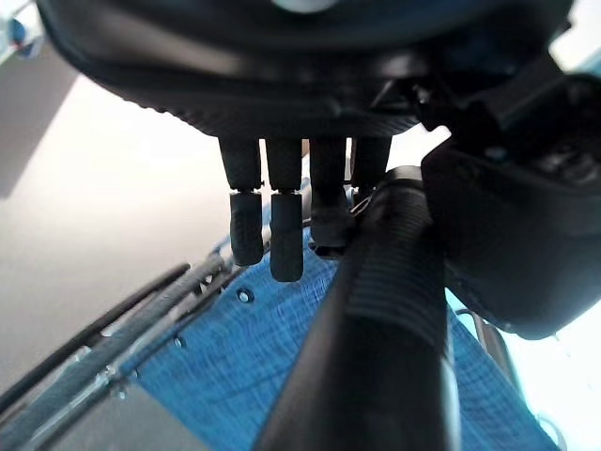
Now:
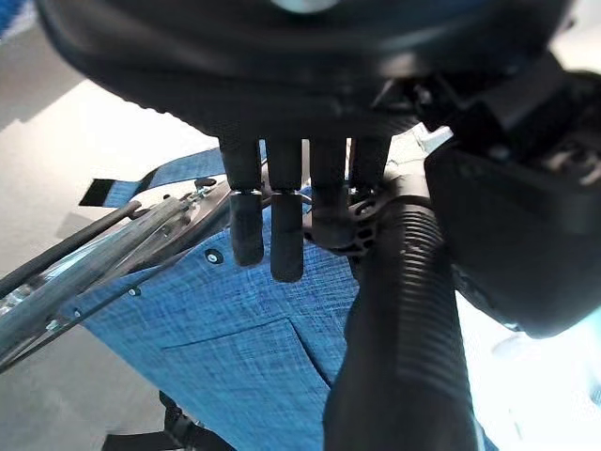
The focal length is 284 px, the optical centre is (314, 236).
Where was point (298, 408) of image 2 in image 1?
hidden
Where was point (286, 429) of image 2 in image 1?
hidden
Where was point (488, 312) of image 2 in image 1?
on the gripper
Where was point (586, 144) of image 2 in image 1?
on the gripper
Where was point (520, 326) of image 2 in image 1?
on the gripper
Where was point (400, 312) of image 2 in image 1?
on the gripper
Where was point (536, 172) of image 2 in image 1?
on the gripper
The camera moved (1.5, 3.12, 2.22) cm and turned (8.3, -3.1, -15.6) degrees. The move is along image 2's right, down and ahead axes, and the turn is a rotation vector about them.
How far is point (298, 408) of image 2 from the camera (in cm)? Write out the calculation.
Match in image 1: hidden, so can't triangulate
Estimated depth ≈ 26.3 cm
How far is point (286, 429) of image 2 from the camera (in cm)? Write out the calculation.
Match in image 1: hidden, so can't triangulate
Estimated depth ≈ 30.1 cm
